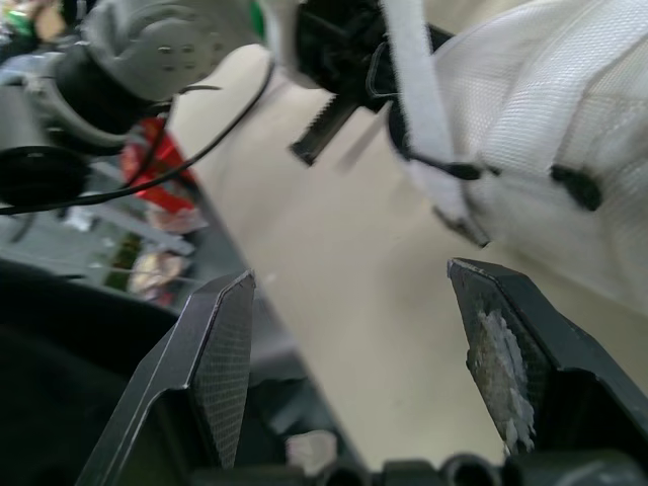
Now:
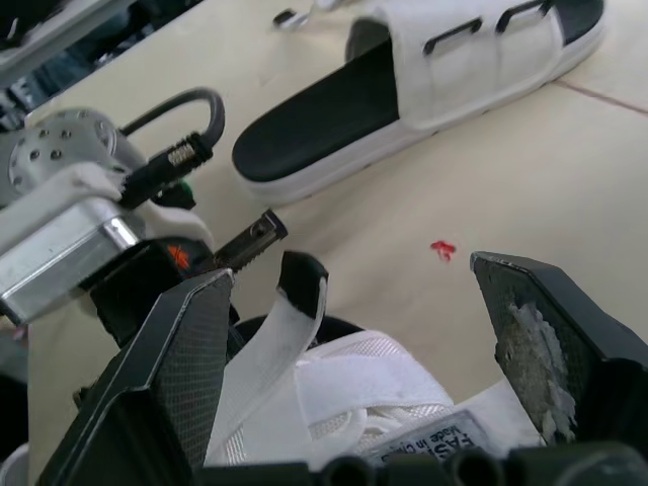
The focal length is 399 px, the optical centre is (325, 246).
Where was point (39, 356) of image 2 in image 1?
[223, 204]
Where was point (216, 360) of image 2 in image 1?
on the gripper
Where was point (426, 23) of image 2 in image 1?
out of view
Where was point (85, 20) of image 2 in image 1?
out of view
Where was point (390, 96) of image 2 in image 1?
out of view
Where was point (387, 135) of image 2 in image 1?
out of view
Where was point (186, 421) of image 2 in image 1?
on the gripper
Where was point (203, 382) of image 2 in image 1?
on the gripper
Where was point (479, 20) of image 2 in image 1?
out of view
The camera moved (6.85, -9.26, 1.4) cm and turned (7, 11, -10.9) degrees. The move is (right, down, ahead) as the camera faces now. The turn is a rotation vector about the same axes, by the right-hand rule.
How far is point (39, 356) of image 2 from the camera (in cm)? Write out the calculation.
In image 1: (223, 204)
Lens distortion: small
Without the rotation = (223, 204) rotated by (-7, -11, 10.9) degrees = (144, 224)
Parallax in y = 224 - 356 = -132 px
Pixels from centre = 224 - 246 = -22 px
Depth = (focal length × move down - pixels from centre × move ahead) / parallax = (399 × (-9.26) - (-22) × 1.4) / (-132) = (-3694.74 - (-30.8)) / (-132) = -3663.94 / (-132) = 27.8 cm
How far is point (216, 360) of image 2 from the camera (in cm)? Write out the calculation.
In image 1: it moves with the camera, so can't triangulate
Depth by eye ≈ 8.8 cm
